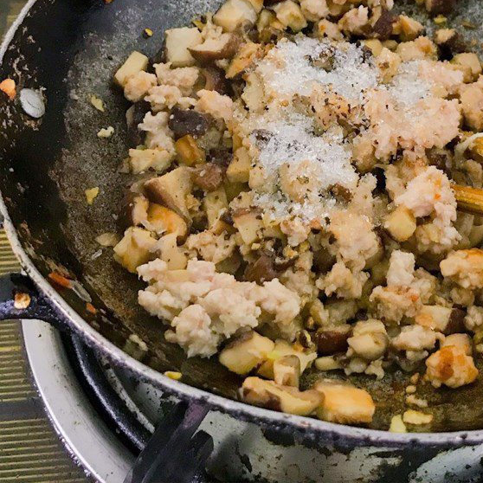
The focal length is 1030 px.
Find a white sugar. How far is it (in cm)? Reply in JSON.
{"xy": [300, 128], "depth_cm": 38.2}
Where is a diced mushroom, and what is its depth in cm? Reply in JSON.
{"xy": [280, 396], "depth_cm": 30.5}
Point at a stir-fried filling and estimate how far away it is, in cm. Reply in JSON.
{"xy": [348, 175], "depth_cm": 37.1}
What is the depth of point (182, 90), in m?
0.396
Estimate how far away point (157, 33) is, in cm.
40.6
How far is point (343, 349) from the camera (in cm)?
34.3
